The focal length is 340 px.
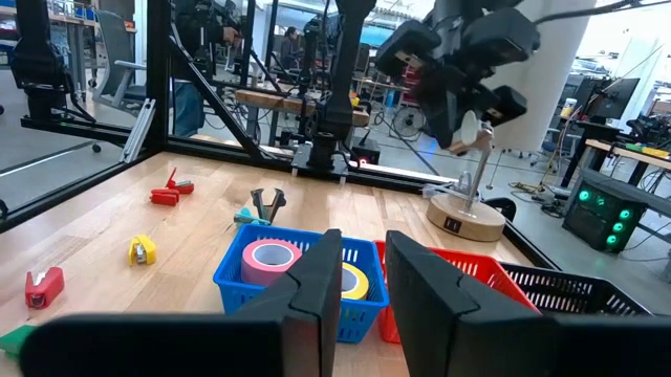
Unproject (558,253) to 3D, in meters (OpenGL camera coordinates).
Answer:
(1.804, -0.522, -2.708)

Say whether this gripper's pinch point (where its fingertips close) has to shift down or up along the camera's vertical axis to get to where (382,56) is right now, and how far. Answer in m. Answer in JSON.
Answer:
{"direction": "up", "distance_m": 0.160}

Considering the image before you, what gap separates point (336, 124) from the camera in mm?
716

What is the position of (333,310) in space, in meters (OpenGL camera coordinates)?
(0.000, -0.029, -0.081)

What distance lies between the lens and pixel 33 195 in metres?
0.464

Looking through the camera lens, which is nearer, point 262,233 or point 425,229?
point 262,233

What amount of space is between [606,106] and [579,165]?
69.5 centimetres

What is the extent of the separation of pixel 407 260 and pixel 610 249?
3918 millimetres

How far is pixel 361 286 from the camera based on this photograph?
1.043ft

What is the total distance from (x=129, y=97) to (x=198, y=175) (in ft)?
8.465

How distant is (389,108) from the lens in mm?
3857

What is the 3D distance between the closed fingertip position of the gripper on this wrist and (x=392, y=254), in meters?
0.013

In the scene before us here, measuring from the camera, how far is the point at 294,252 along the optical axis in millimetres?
359

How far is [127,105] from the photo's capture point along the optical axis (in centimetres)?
274.2

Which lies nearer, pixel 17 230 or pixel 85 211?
pixel 17 230

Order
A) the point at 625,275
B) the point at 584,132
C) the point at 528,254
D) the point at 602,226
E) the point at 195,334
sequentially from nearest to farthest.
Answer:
1. the point at 195,334
2. the point at 528,254
3. the point at 625,275
4. the point at 602,226
5. the point at 584,132

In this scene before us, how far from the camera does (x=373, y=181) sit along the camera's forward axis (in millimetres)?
768

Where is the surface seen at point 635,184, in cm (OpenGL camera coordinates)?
(298.0, 4.1, -331.9)

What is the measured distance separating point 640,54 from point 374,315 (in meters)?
4.501

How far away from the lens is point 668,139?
288.8 cm

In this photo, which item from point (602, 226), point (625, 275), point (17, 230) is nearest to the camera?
point (17, 230)

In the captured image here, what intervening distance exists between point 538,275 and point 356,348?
0.843 feet

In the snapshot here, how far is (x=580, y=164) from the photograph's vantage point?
148.84 inches

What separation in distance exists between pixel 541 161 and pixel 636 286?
2502mm

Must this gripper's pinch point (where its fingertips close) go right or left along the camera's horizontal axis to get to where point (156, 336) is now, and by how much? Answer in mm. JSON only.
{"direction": "left", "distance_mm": 28}

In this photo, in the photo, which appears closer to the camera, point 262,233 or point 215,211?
point 262,233

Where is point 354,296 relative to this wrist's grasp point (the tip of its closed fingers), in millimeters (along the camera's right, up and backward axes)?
(9, -78, -195)
